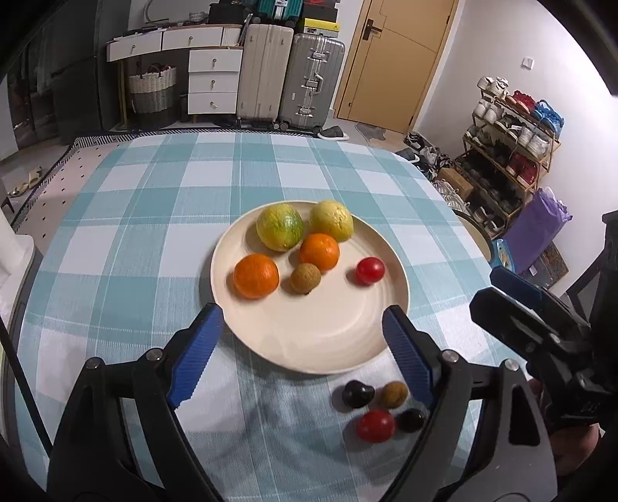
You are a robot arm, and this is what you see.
Operator: So how far away from us is the spot at (416, 294) in this picture, in inches?
Robot: 11.0
Operator: What's the range from the camera to the spot at (125, 294), in inches?
Robot: 7.8
Operator: Is the spot at (472, 166) more in the foreground than the spot at (458, 326)?
Robot: nope
Operator: Tell me how far it is between the spot at (125, 294) and the spot at (234, 439). In inches, please.
Robot: 7.1
Operator: Along the viewing direction, how far away is the spot at (296, 92), in inches?
Robot: 56.7
Operator: How far does the spot at (416, 294) sit from the spot at (458, 326), in inches?
Robot: 3.2
